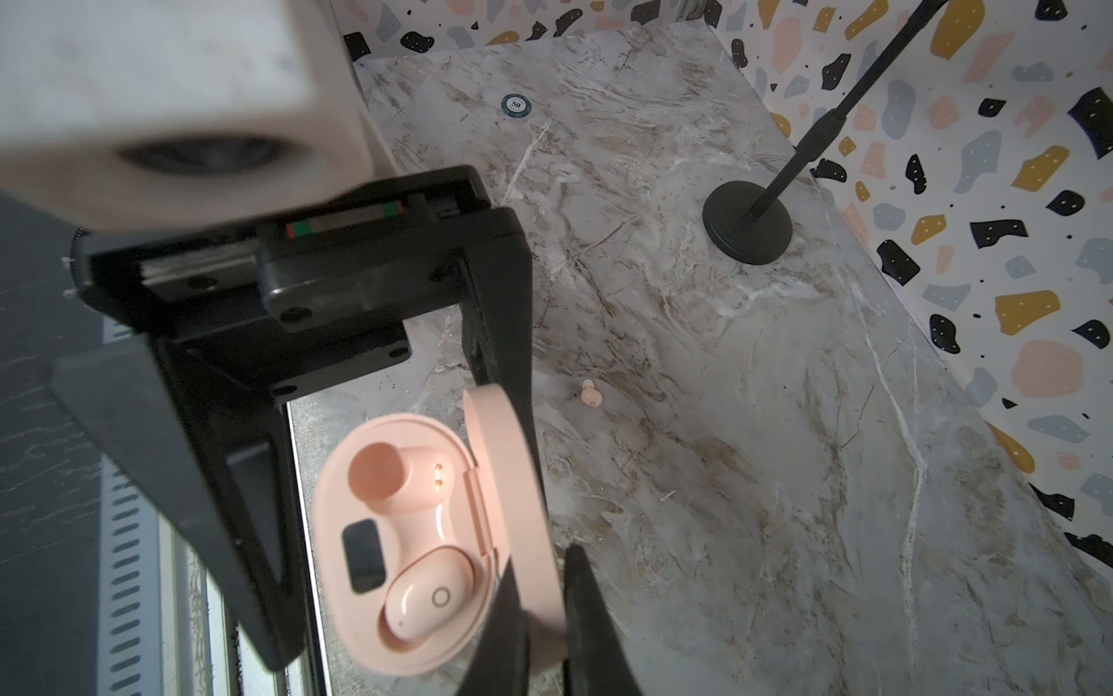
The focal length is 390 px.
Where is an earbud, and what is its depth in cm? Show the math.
Location: (430, 590)
Edge pixels: (409, 567), (448, 620)
Apparent size = sqrt((448 - 409)**2 + (620 - 567)**2) = 66 px
Actual size ~ 1.5 cm
Distance = focal length * actual size / apparent size = 390 * 1.5 / 66 = 8.9 cm
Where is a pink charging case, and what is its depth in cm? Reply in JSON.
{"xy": [411, 496], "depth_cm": 10.3}
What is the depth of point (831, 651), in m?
0.342
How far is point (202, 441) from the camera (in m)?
0.089
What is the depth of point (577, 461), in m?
0.372
